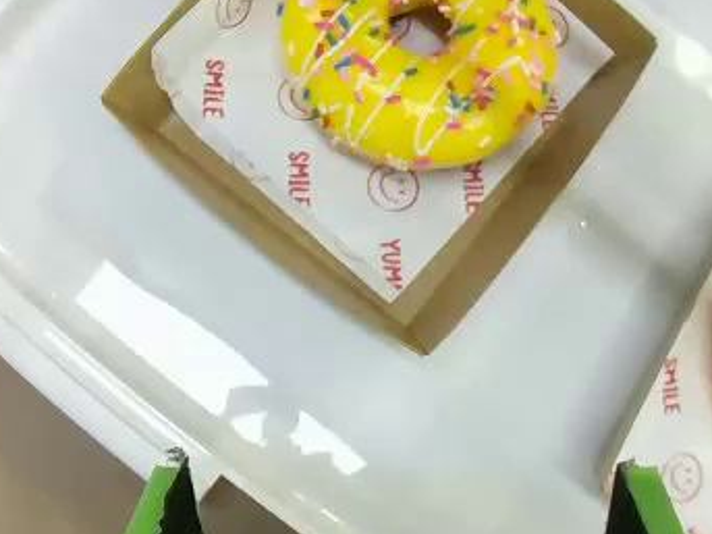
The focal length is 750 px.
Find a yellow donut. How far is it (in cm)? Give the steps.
Location: (412, 111)
Edge pixels: (283, 39), (553, 39)
Size in the image = 553 − 283 = 270 px
True size ≈ 8.9 cm
Depth = focal length × true size / size in the image = 750 × 8.9 / 270 = 24.7 cm
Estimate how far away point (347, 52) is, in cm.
22.7
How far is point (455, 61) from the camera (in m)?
0.231
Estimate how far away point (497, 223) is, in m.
0.248
